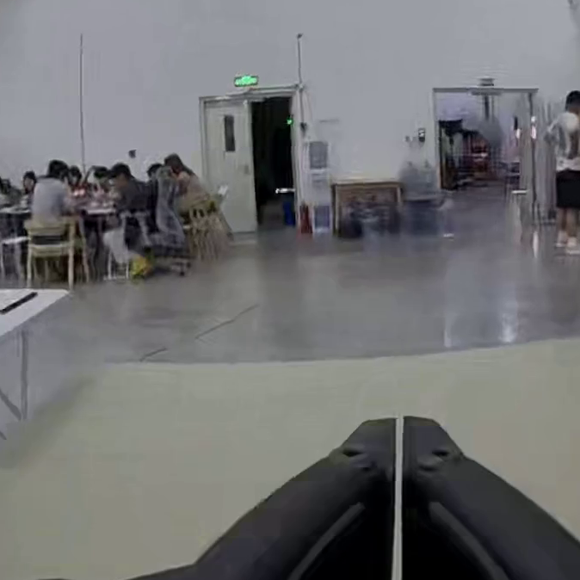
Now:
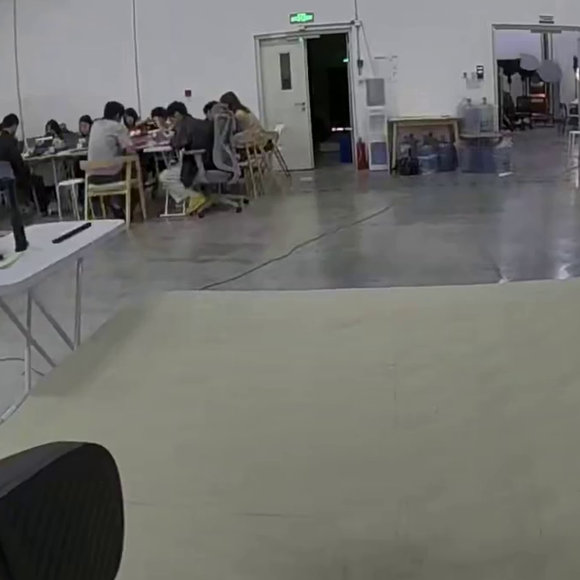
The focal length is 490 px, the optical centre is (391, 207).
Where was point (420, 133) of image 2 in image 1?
[363, 196]
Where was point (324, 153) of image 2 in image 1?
[267, 215]
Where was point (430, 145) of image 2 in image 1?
[373, 208]
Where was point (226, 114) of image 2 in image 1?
[170, 176]
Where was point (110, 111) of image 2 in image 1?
[54, 169]
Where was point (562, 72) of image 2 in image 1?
[502, 132]
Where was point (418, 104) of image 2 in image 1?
[361, 167]
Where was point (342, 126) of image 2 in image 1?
[286, 188]
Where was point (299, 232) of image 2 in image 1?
[242, 297]
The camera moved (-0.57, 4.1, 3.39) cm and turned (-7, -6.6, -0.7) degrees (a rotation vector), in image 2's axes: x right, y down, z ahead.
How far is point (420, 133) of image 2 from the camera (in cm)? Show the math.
Same point in image 1: (363, 196)
Lens distortion: small
With the camera's turn undone = (363, 196) rotated by (7, 6.6, 0.7) degrees = (420, 136)
Parallax in y = 136 - 133 = 3 px, too small to triangulate
Estimated depth ≈ 676.5 cm
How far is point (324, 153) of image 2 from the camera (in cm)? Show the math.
Same point in image 1: (267, 215)
Lens distortion: small
With the camera's turn undone = (267, 215) rotated by (7, 6.6, 0.7) degrees = (325, 154)
Parallax in x = 325 - 324 = 1 px, too small to triangulate
Estimated depth ≈ 804.7 cm
